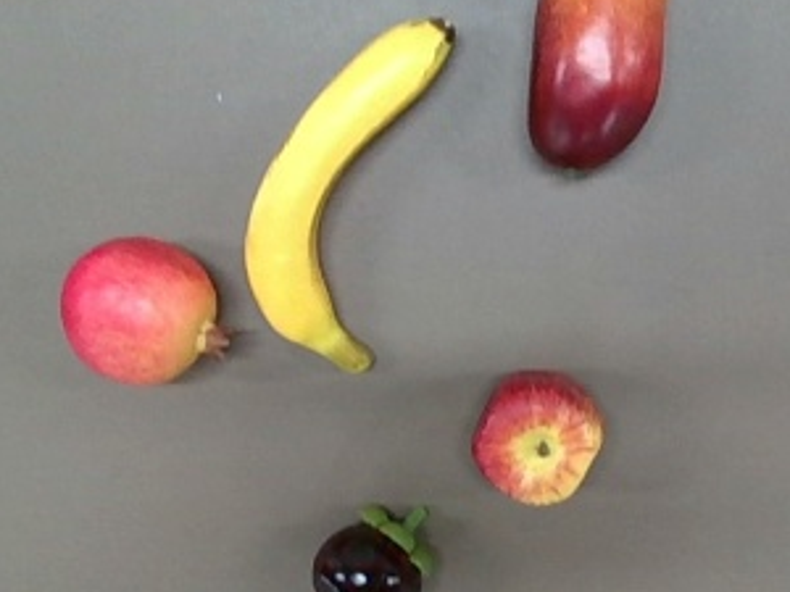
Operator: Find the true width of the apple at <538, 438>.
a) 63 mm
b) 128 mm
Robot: a) 63 mm
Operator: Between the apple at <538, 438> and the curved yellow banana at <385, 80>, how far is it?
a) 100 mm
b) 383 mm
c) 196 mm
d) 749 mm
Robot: c) 196 mm
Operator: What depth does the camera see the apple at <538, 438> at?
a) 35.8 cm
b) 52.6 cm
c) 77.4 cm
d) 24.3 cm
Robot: b) 52.6 cm
